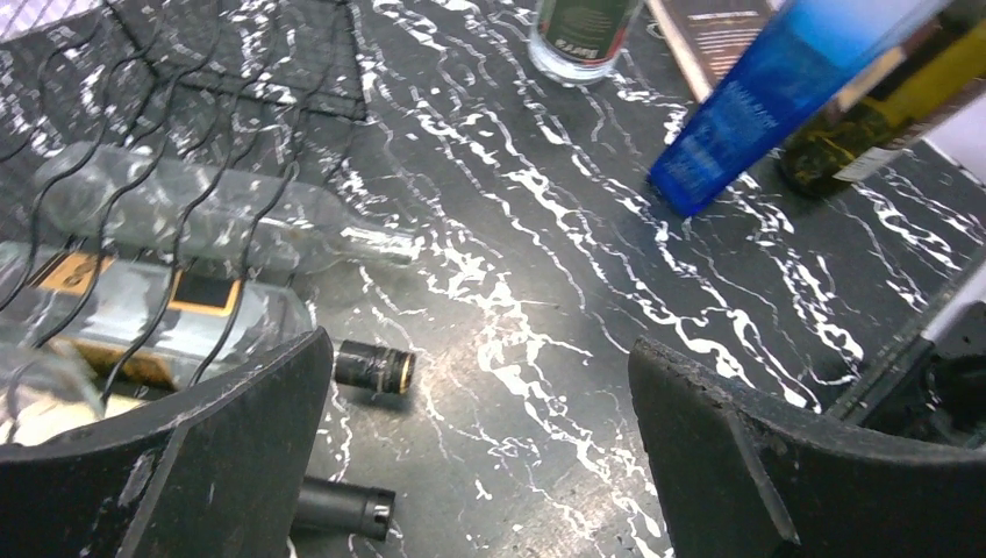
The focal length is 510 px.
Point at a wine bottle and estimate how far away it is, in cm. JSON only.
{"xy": [854, 138], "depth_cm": 42.6}
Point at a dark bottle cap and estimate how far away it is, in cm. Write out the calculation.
Position in the image: (374, 366)
Opposite edges: (369, 388), (378, 346)
Span in pixels = √((378 − 369)² + (388 − 346)²) = 43 px
Physical span ≈ 2.7 cm
Distance = focal length × physical span / span in pixels = 510 × 2.7 / 43 = 32.0 cm
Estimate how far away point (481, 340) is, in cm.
40.1
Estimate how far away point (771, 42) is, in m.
0.331
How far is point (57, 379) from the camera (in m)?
0.212
